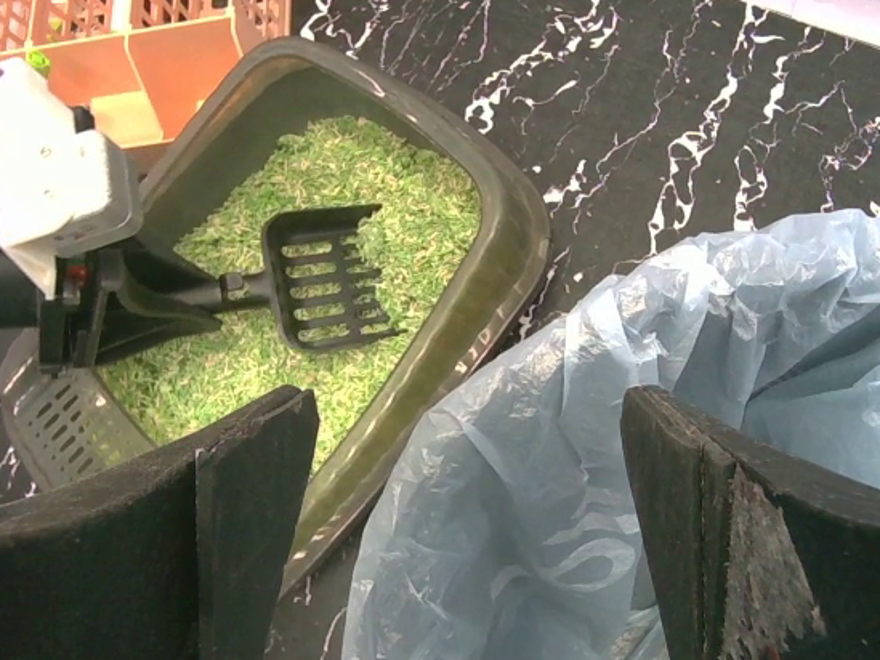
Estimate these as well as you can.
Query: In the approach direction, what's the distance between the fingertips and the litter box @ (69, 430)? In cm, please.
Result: 12.0 cm.
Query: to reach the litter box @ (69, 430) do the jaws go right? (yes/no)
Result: No.
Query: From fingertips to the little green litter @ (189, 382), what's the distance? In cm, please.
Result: 36.2 cm.
